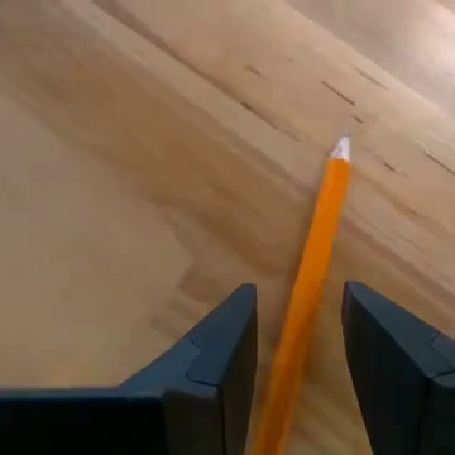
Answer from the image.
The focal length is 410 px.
Distance the end effector must still advance to come level with the orange pencil seen at x=317, y=240? [cm]
Answer:
1.9
With depth held fixed, what translation aligns the gripper with the orange pencil seen at x=317, y=240? [cm]
Answer:
0.7 to the right and 0.8 up
